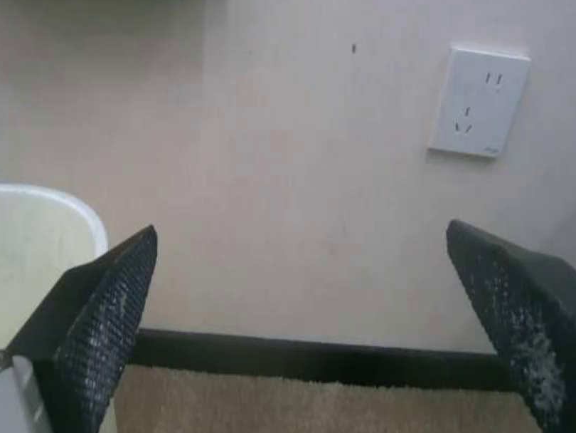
Q1. depth of the surface at (390, 204)
Use cm.
A1. 46.0 centimeters

Q2. Is the white wall socket farther from the camera than the surface at (210, 312), or is it the other way around?
A2. the surface at (210, 312)

Q3. From where this photo was taken, how far away is the surface at (176, 378) in cm?
A3. 53.2 centimeters

